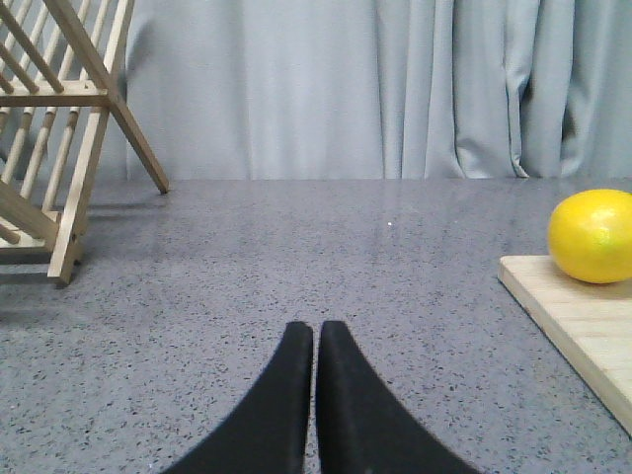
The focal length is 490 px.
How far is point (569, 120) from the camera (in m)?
0.690
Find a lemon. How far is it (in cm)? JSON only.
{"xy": [589, 237], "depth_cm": 31.0}
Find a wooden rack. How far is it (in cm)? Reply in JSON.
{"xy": [82, 61], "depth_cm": 41.5}
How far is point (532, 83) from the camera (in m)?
0.666
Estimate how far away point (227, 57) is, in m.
0.657
